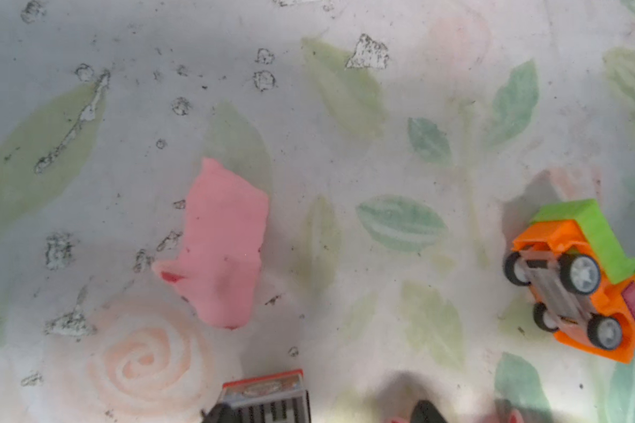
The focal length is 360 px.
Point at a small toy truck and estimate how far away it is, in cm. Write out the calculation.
Position in the image: (567, 259)
Edge pixels: (537, 326), (623, 252)
Size in the image = sqrt((623 - 537)^2 + (326 - 252)^2) = 113 px
Physical size ≈ 4.0 cm
Depth = focal length * physical size / size in the image = 360 * 4.0 / 113 = 12.7 cm
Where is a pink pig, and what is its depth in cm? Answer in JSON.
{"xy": [211, 273], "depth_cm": 10.1}
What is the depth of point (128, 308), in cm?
12.5
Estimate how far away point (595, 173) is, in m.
0.152
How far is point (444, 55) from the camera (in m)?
0.142
